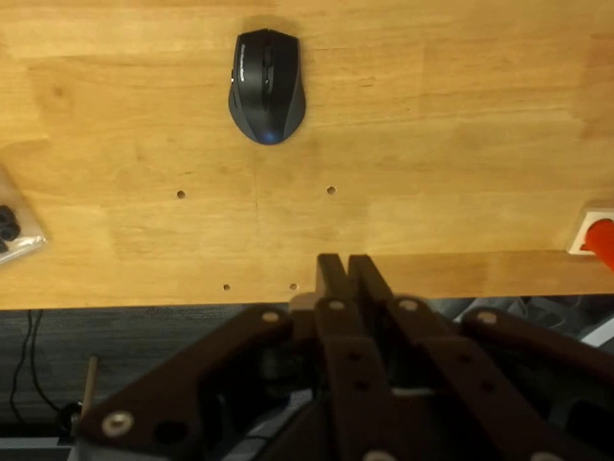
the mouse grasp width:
61 millimetres.
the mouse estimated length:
97 millimetres.
